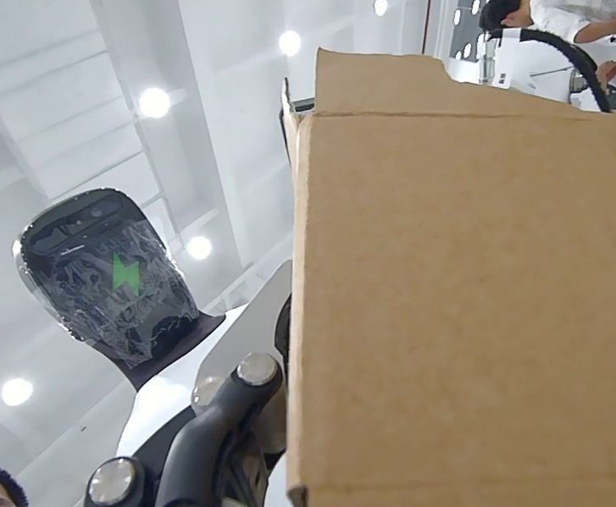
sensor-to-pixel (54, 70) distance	3.68 m.
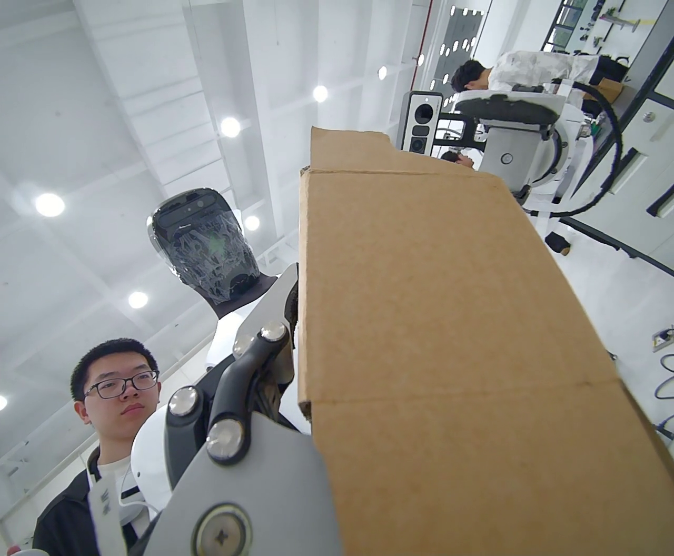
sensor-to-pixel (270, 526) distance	0.05 m.
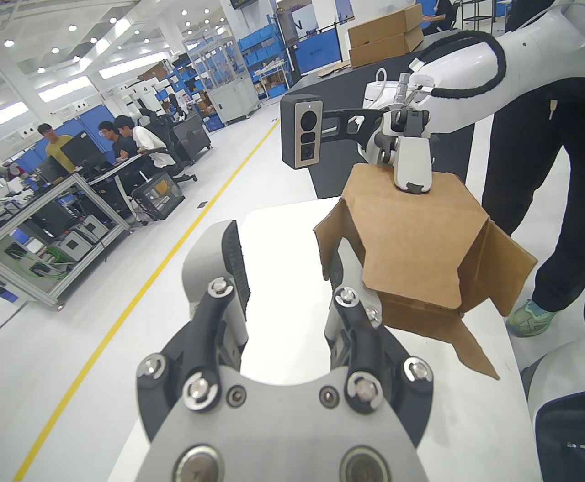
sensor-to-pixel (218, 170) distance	3.31 m.
